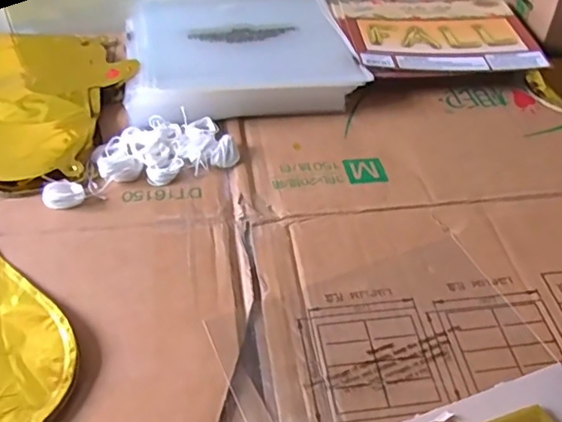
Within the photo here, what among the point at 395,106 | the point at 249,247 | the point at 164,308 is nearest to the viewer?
the point at 164,308

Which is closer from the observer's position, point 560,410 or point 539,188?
point 560,410

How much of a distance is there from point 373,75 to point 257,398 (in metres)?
0.33

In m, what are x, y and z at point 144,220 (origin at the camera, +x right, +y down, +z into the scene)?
(-0.107, 0.008, 0.456)

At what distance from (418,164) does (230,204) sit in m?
0.17

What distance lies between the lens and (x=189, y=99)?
0.52 m

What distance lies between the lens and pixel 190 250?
17.00 inches

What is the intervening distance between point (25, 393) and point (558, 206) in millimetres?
413

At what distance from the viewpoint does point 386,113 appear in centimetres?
57.1

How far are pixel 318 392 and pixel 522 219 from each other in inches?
8.87

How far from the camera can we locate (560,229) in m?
0.46

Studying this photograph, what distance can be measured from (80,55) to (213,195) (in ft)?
0.89

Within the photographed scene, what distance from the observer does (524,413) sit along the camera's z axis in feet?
1.13

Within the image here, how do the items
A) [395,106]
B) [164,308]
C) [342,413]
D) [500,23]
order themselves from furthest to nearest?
1. [500,23]
2. [395,106]
3. [164,308]
4. [342,413]

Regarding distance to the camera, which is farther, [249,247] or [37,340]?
[249,247]

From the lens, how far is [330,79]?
560 mm

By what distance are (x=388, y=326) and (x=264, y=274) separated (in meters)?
0.09

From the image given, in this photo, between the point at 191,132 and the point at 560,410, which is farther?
the point at 191,132

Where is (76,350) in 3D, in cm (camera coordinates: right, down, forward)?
(-12.8, 8.7, 36.3)

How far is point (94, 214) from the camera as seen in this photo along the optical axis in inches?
18.13

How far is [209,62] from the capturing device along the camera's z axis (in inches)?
22.80

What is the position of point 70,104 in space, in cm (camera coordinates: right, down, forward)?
(-20.1, -10.1, 55.2)

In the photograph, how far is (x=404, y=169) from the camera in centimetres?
50.6
